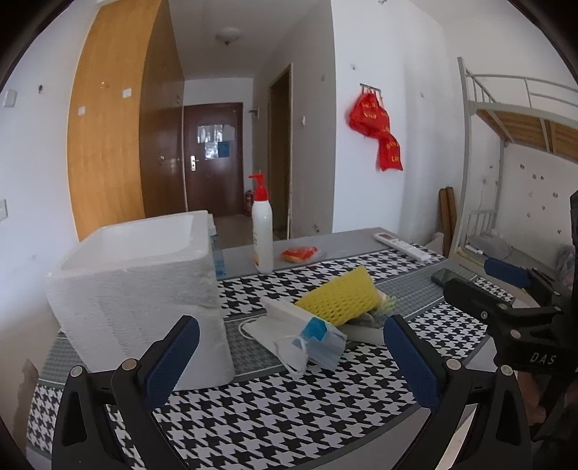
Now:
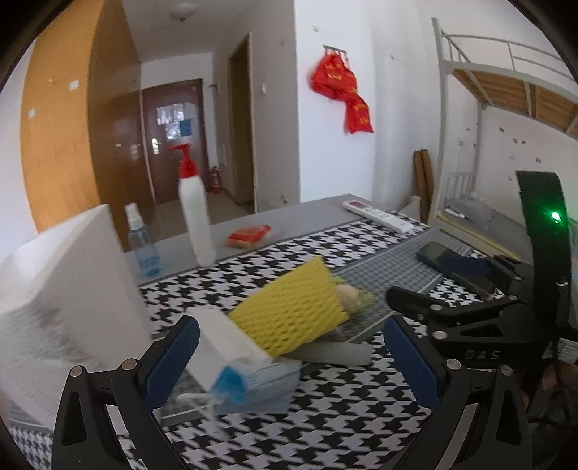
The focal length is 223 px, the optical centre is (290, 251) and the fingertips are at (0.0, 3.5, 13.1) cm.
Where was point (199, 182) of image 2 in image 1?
[268, 206]
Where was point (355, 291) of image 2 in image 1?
[385, 296]
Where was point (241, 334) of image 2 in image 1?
[308, 313]
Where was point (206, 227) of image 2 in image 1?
[270, 242]
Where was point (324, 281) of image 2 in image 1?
[367, 282]
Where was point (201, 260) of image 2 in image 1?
[261, 268]
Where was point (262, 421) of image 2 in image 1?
[316, 377]
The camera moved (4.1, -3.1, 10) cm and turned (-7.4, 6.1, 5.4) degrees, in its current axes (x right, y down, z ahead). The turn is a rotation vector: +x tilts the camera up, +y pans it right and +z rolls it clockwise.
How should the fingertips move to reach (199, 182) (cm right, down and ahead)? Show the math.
Same point in image 1: (268, 206)
Lens distortion: too large to triangulate
Estimated depth ≈ 30.1 cm
Right of the camera ≈ -13.6 cm
Down from the camera ≈ -10.2 cm
From the fingertips = (right, down, depth) − fingertips = (-13.6, -10.2, 30.1) − (0.0, 3.5, 13.1) = (-13.6, -13.7, 17.0) cm
Between the fingers? no
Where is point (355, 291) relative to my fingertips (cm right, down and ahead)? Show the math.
Same point in image 1: (385, 296)
Lens distortion: small
With the camera's turn undone = (385, 296) rotated by (7.4, -6.1, -5.4) degrees = (359, 258)
Disparity in y = 258 − 291 = -33 px
Pixels from centre = 258 − 251 = 7 px
Depth = (focal length × move down − pixels from centre × move ahead) / disparity = (223 × (-3.1) − 7 × 10) / (-33) = (-691.3 − 70) / (-33) = -761.3 / (-33) = 23.1 cm
Right of the camera ≈ 7.0 cm
Down from the camera ≈ 4.4 cm
From the fingertips = (right, down, depth) − fingertips = (7.0, 4.4, 23.1) − (0.0, 3.5, 13.1) = (7.0, 0.9, 10.0) cm
Between the fingers? no
